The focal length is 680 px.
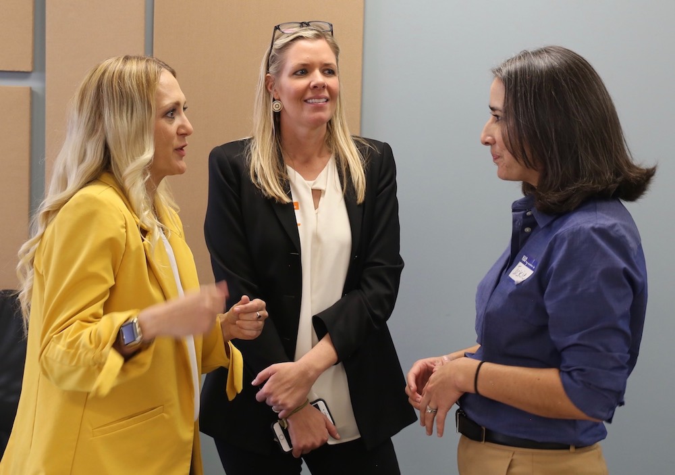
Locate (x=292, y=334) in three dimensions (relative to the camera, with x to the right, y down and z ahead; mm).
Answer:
(-133, 289, 2012)

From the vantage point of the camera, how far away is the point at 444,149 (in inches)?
113

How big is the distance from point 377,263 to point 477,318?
472 mm

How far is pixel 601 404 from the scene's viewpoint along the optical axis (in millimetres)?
1377

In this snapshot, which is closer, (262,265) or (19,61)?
(262,265)

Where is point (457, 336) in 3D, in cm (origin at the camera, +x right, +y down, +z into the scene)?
(52, 43, 294)

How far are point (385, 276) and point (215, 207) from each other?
1.83 feet

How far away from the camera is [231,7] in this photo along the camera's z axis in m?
2.82

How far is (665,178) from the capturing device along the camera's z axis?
2752 mm

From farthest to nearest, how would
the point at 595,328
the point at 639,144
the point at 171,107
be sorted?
the point at 639,144, the point at 171,107, the point at 595,328

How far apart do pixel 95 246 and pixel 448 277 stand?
1.80m

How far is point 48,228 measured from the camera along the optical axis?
1.48m

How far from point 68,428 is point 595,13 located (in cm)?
244

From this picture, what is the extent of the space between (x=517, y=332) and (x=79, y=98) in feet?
3.82

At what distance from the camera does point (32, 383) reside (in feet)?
5.03

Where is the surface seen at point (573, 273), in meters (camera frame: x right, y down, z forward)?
(0.48, 0.07, 1.38)

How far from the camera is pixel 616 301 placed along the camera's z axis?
1.36 m

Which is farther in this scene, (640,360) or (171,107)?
(640,360)

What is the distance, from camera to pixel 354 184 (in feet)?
6.95

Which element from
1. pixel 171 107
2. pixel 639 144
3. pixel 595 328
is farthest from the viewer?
pixel 639 144

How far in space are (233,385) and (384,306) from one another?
506mm

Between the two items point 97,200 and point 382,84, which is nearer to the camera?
point 97,200

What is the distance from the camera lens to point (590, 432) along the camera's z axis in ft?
5.01
